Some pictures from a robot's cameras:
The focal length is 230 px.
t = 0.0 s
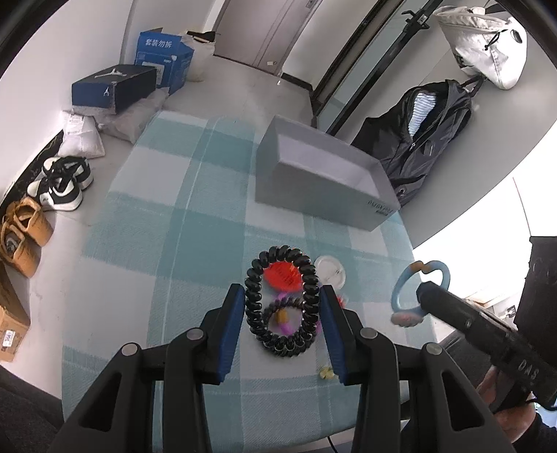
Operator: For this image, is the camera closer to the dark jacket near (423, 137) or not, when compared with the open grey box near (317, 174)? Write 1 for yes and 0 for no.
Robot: 0
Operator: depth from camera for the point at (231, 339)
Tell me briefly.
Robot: 81 millimeters from the camera.
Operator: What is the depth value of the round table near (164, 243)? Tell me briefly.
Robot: Around 179 millimeters.
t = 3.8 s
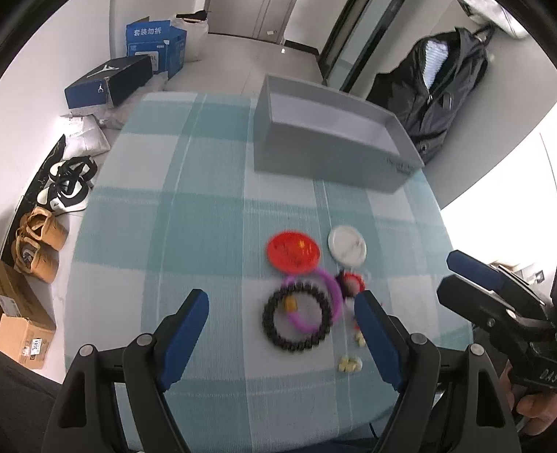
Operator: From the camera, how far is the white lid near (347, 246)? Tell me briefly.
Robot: 205 millimeters from the camera.
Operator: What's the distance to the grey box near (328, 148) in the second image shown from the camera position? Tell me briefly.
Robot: Estimated at 193 millimeters.
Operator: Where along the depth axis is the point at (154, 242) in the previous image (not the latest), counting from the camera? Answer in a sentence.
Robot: The depth is 175 millimeters.
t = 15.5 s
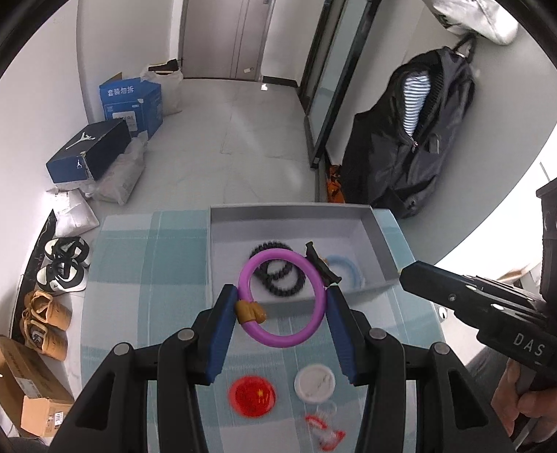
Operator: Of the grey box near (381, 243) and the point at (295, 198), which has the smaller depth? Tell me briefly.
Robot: Going with the grey box near (381, 243).
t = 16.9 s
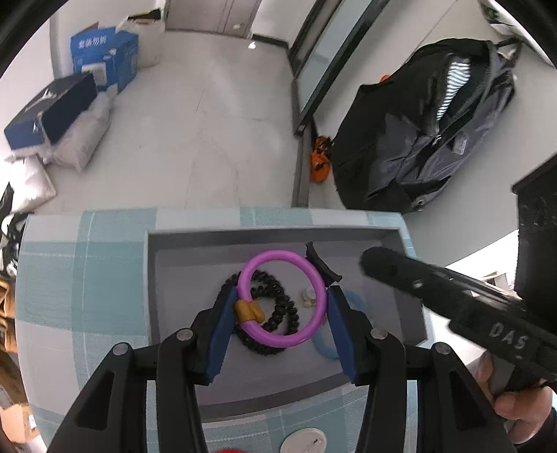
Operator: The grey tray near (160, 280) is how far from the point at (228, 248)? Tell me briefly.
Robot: 58 millimeters
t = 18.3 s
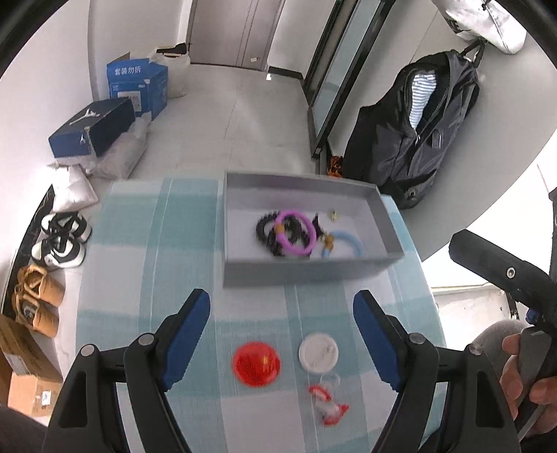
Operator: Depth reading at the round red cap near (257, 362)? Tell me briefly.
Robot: 172 millimeters from the camera.
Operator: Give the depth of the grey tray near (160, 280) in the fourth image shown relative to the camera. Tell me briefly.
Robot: Somewhere near 142 millimeters.
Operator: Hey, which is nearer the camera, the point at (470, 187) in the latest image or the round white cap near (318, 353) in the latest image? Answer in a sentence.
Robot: Pretty sure it's the round white cap near (318, 353) in the latest image.
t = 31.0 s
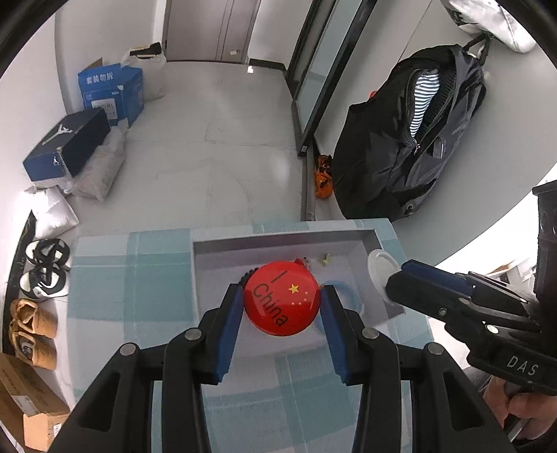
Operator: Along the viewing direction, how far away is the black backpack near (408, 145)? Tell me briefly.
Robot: Roughly 328 millimeters.
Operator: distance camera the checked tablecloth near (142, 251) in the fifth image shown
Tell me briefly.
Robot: 206 millimeters from the camera.
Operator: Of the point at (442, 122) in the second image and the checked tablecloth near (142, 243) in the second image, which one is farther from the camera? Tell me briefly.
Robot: Looks like the point at (442, 122) in the second image.
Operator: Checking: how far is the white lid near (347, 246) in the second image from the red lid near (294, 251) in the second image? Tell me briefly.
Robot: Close to 58 millimeters.
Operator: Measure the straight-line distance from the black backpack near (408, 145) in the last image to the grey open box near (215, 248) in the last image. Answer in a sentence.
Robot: They're about 353 millimeters apart.
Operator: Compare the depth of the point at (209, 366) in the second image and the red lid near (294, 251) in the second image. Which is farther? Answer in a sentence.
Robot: It's the red lid near (294, 251) in the second image.
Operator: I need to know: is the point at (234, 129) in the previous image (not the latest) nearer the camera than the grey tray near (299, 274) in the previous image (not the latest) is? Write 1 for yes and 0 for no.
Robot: 0
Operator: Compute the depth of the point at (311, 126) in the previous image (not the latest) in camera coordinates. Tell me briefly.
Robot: About 1281 millimeters from the camera.
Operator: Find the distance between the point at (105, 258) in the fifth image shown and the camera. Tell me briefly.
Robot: About 187 millimeters.
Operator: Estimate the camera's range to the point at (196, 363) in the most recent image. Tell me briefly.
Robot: Approximately 63 millimeters.
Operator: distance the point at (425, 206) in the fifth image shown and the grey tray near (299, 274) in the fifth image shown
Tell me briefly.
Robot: 451 millimeters
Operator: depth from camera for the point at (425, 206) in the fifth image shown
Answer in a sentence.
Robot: The point at (425, 206) in the fifth image shown sits about 474 millimeters away.
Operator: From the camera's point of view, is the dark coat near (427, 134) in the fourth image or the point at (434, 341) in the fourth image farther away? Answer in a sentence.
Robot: My answer is the dark coat near (427, 134) in the fourth image.
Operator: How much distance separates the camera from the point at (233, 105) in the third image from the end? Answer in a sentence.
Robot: That's 951 millimeters.
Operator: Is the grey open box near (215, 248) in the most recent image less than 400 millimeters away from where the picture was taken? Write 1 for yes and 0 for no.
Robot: 1
